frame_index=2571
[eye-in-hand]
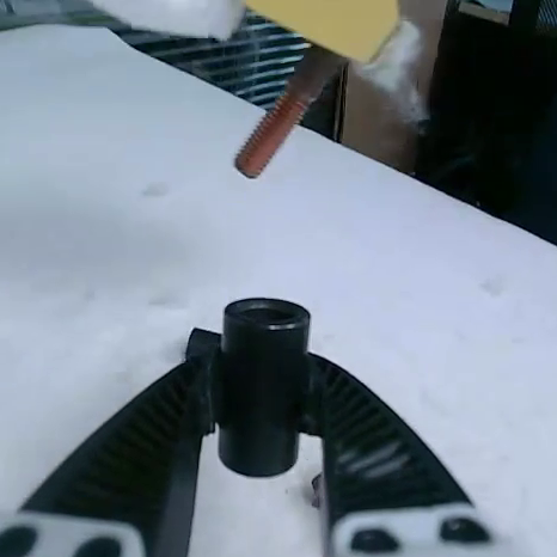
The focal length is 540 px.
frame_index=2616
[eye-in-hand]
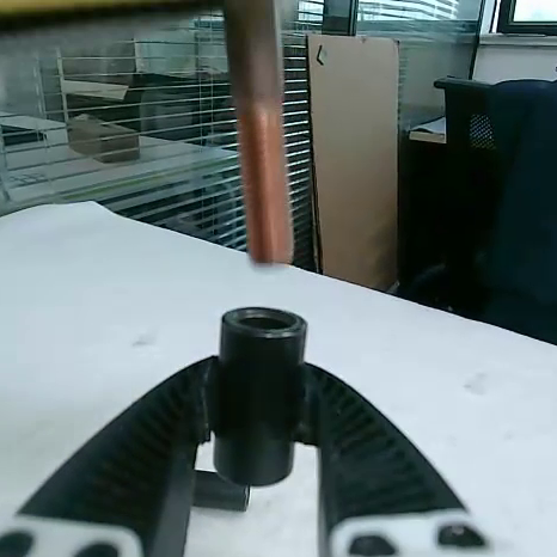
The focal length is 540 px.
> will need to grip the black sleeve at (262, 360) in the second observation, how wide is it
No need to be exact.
around 2 centimetres
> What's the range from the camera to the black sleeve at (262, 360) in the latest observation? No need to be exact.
around 12 centimetres
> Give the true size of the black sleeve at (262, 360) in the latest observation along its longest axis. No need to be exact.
around 4 centimetres
